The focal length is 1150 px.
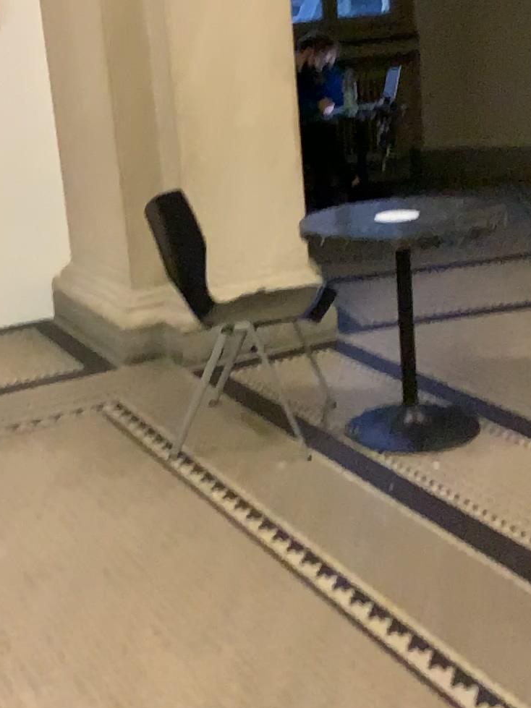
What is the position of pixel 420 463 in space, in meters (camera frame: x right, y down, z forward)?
(0.46, 0.32, 3.48)

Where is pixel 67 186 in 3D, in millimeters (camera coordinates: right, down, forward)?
(-852, -721, 4920)

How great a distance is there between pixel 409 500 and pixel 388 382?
1000 millimetres

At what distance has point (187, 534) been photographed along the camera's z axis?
124 inches

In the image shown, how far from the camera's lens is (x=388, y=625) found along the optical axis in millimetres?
2644

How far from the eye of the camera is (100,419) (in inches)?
160

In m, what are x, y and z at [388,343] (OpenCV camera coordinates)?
(0.49, -0.04, 4.60)

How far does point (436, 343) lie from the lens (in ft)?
14.9

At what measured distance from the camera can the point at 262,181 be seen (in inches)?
185

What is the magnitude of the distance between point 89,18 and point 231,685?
116 inches

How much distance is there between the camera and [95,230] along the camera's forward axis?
490 cm

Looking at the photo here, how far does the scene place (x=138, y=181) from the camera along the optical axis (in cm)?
474

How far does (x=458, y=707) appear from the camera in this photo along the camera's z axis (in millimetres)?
2336

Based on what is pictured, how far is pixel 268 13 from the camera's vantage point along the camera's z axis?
456cm
